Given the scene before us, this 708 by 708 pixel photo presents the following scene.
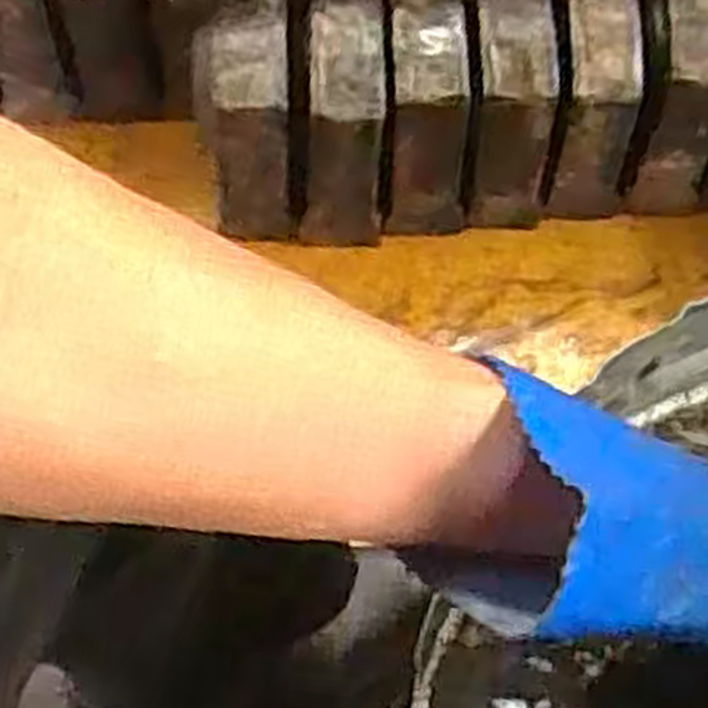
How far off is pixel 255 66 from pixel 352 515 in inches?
27.65

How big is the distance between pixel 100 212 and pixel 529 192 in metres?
0.806

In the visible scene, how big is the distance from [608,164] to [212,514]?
32.50 inches

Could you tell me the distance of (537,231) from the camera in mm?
1108

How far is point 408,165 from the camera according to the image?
1.027 m

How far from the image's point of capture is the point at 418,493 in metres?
0.347

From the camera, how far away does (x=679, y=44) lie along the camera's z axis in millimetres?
1009

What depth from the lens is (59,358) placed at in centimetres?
29.2

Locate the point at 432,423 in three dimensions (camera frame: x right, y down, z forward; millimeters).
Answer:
(23, 21, 341)

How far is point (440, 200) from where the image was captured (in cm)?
106.3

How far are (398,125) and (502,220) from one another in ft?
0.528

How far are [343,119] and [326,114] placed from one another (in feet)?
0.050

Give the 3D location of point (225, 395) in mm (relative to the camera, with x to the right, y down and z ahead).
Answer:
(-35, 12, 317)

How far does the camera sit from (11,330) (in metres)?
0.287

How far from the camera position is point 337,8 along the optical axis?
1002mm

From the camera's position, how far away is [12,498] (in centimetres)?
30.8

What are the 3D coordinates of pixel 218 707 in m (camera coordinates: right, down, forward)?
(-0.086, 0.224, 0.714)

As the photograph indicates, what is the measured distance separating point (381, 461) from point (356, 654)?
1.661 feet
